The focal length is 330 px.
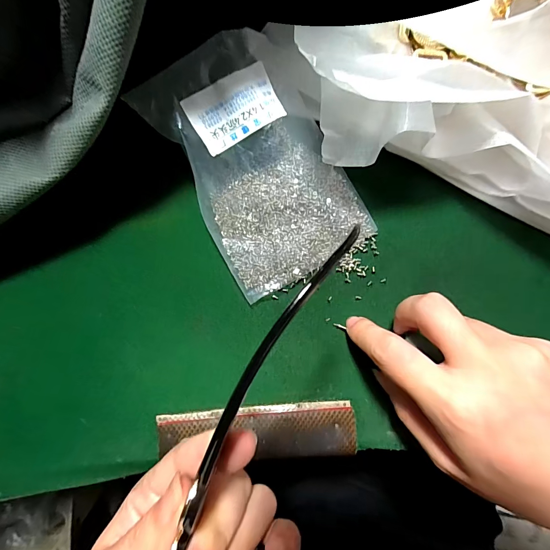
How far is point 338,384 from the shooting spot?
0.204 metres

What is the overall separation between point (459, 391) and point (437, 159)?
12.8 cm

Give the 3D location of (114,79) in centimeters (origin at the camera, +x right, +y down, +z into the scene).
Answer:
(-6.9, -8.4, 14.0)

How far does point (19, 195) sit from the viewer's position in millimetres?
162

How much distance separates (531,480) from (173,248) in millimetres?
206

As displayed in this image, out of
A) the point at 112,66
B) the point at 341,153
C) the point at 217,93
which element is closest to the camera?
the point at 112,66

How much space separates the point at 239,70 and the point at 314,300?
0.134 metres

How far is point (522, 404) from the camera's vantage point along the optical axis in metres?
0.134

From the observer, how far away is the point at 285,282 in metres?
0.201

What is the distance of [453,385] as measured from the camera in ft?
0.470

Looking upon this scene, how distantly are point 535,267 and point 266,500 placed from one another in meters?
0.209

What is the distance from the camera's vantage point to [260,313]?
204mm

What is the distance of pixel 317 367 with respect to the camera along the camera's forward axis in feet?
0.671

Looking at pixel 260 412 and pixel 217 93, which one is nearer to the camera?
pixel 217 93

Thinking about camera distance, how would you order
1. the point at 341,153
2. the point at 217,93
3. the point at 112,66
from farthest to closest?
the point at 341,153 → the point at 217,93 → the point at 112,66

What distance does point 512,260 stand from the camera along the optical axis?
20.8 cm

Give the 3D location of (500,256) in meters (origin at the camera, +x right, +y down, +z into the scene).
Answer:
(0.144, -0.012, 0.209)

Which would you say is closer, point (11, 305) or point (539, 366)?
point (539, 366)

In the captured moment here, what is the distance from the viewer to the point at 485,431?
0.135m

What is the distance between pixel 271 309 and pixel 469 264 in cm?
13.0

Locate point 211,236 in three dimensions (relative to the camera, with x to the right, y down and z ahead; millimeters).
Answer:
(-37, -23, 195)

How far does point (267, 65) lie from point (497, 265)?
18.8cm

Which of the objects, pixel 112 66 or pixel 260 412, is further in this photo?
pixel 260 412
